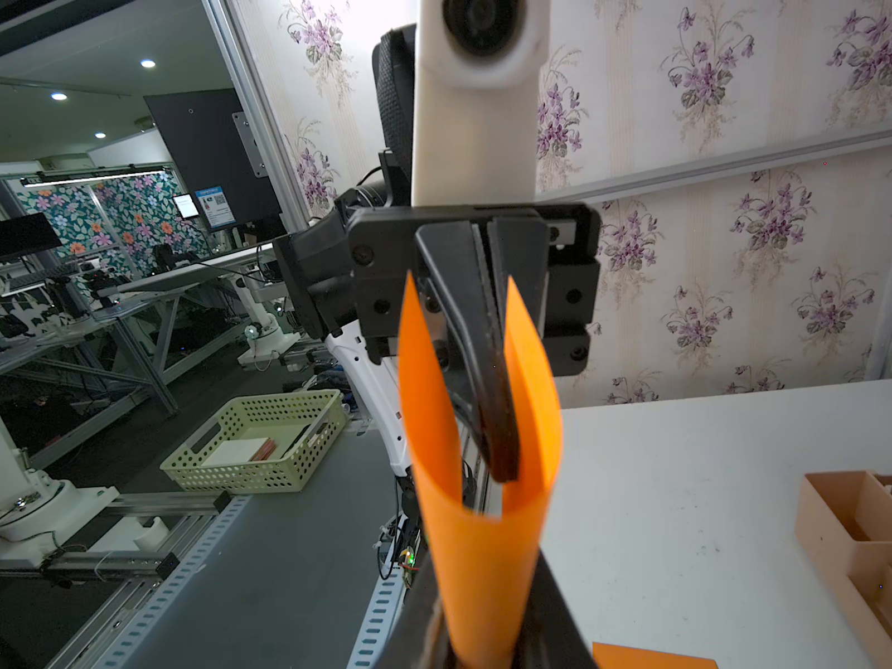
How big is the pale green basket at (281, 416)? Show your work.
Real span ≈ 31.9 cm
Edges: (174, 451), (336, 438)
Span in the image = √((336 − 174)² + (451 − 438)²) = 163 px
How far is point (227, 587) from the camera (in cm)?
56.7
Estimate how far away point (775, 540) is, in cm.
46.6
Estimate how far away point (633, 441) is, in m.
0.656
